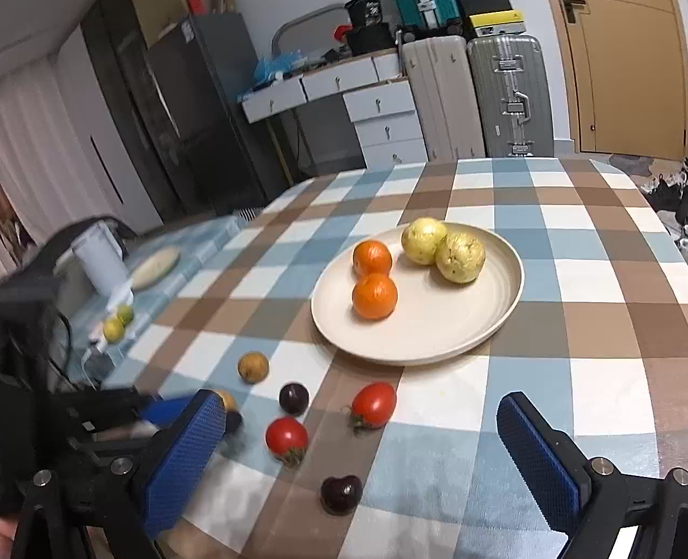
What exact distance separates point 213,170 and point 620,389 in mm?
2421

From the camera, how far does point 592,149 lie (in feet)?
5.17

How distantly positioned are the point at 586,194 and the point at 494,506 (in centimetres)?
43.6

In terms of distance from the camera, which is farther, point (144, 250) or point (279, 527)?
point (144, 250)

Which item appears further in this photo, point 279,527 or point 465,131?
point 465,131

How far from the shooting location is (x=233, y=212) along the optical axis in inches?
89.68

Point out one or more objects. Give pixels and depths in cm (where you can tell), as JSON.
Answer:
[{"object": "door", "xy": [621, 44]}, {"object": "plum", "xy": [340, 493], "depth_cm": 16.4}, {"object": "tomato", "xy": [286, 437], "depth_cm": 20.2}]

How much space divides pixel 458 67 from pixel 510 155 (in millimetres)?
506

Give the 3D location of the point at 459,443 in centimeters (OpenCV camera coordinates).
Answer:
(7.4, 10.5, 18.6)

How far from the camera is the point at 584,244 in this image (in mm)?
296

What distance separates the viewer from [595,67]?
1237mm

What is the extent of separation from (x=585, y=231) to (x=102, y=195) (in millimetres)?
3641

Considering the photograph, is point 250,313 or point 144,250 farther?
point 144,250

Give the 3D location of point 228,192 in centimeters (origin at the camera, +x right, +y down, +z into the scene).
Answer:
(-83.2, -63.0, 223.2)

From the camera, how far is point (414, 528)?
0.491ft

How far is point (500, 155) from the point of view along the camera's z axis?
4.704 feet

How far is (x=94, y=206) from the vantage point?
2538mm

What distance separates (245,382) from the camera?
29.3 cm
